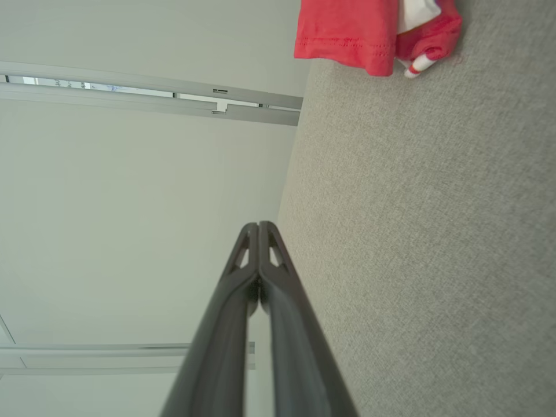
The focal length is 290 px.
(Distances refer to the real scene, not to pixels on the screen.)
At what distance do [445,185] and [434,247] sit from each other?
0.037 m

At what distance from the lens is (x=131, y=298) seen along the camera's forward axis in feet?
3.229

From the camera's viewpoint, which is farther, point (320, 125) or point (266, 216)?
point (266, 216)

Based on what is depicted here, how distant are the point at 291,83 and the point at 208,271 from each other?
0.660 metres

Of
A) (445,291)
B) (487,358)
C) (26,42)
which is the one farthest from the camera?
(26,42)

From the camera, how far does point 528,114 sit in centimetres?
13.4

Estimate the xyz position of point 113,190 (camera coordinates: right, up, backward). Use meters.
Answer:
(-0.457, 0.051, -0.755)

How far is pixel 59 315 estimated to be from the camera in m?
0.967

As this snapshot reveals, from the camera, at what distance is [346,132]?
0.276m

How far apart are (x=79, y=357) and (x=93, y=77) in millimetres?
1092

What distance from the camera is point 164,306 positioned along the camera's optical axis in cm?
103.7

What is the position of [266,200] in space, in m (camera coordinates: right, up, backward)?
(-0.037, 0.026, -0.877)

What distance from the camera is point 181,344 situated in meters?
1.170

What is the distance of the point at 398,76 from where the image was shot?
8.34 inches

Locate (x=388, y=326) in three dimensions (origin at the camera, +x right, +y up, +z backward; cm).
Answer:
(7.9, -8.5, -21.4)

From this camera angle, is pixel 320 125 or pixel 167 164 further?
pixel 167 164

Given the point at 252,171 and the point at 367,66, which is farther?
the point at 252,171

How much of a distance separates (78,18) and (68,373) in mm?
1286

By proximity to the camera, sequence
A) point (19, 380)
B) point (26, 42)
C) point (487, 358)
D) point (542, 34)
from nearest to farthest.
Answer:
point (542, 34) < point (487, 358) < point (26, 42) < point (19, 380)

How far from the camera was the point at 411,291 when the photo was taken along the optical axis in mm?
195

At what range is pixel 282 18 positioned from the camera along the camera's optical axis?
63.3 cm

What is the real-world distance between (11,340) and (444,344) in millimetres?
1458

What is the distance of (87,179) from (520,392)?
0.872 m
